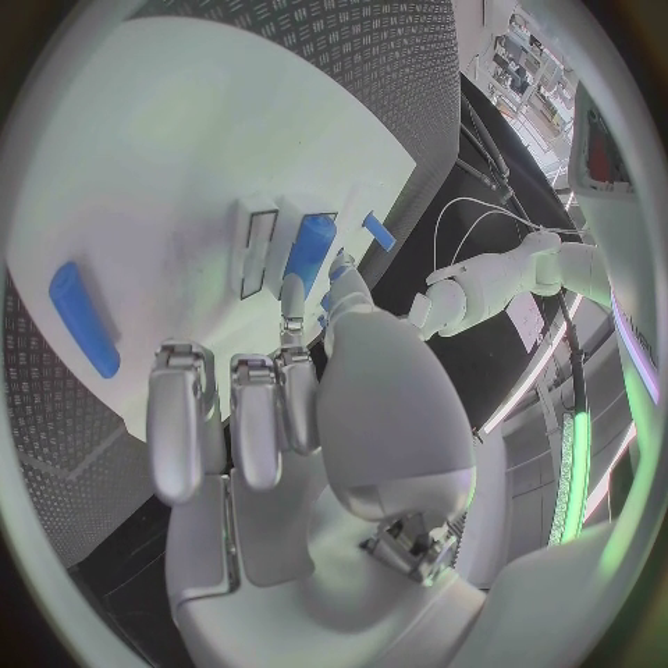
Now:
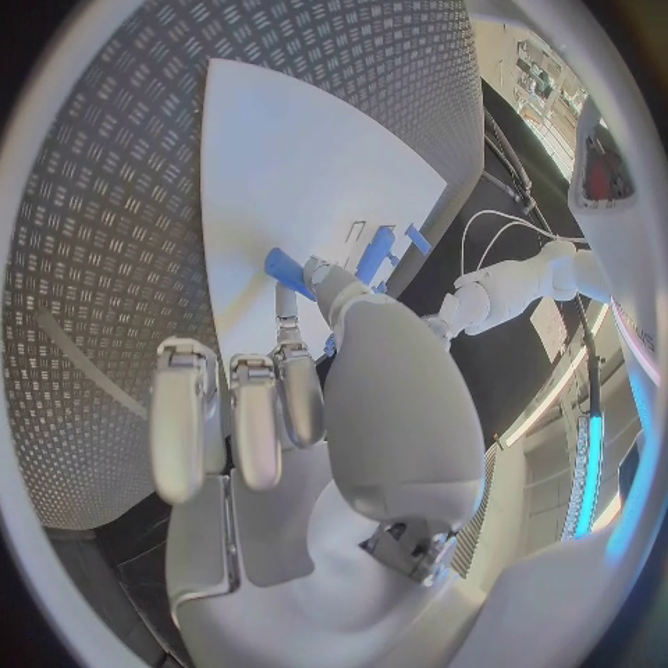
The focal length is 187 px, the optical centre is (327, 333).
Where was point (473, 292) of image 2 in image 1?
[448, 290]
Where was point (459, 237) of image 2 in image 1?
[432, 228]
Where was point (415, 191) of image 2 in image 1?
[372, 169]
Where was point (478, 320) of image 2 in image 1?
[453, 321]
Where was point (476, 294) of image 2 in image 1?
[451, 292]
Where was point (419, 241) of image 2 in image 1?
[382, 235]
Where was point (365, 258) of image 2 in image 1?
[292, 265]
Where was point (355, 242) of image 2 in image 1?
[270, 245]
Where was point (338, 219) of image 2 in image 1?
[233, 213]
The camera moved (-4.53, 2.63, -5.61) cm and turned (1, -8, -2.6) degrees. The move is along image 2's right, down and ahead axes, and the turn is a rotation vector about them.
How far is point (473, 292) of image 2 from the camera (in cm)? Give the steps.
Same point in image 1: (448, 290)
Lens distortion: too large to triangulate
Depth ~ 33.9 cm
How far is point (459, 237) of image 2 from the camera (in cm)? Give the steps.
Same point in image 1: (432, 228)
Lens distortion: too large to triangulate
Depth ~ 61.2 cm
